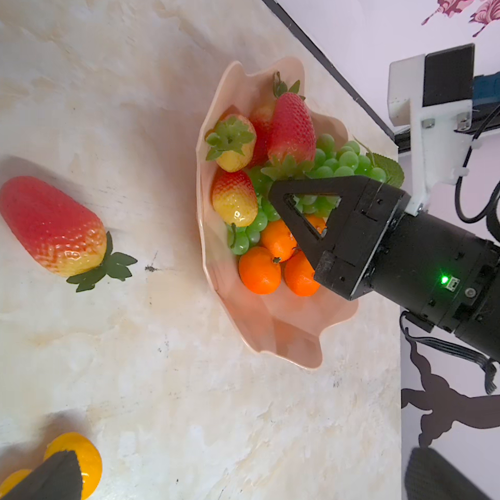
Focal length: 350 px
Q1. camera-relative depth of the tangerine at (257, 263) versus the strawberry at (60, 232): closer or farther? Answer in JSON.
A1. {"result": "farther"}

Q2. Given that the strawberry at (60, 232) won't move, must the tangerine at (257, 263) go left or right to reach it? Answer in JSON.
A2. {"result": "left"}

Q3. Seen from the camera, does the strawberry at (60, 232) have to move closer or farther to get over to the fruit bowl at (282, 321)? Answer in JSON.
A3. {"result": "farther"}

Q4. In the picture, is the fruit bowl at (282, 321) further left or further right than the strawberry at (60, 232)? Answer in JSON.
A4. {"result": "right"}

Q5. For moving the strawberry at (60, 232) to the fruit bowl at (282, 321), state the direction in the image: up or down. Answer in JSON.
A5. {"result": "down"}

Q6. Is the strawberry at (60, 232) too wide for a parallel gripper with a 5 cm stroke? Answer in JSON.
A6. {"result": false}

Q7. Would the gripper, opening to 5 cm, be wide enough for the tangerine at (257, 263)? Answer in JSON.
A7. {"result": true}

